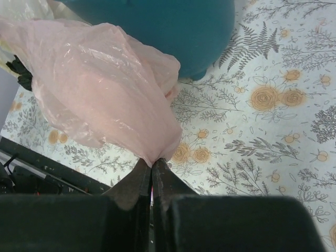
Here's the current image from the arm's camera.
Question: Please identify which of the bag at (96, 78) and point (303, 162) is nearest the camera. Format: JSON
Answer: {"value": "bag at (96, 78)"}

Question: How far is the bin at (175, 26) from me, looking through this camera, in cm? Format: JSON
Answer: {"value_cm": 29.2}

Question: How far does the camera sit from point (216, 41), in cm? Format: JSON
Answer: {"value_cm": 36.9}

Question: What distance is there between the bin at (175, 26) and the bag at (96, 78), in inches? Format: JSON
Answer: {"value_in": 7.5}

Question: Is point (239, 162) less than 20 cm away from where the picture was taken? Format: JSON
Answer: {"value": false}

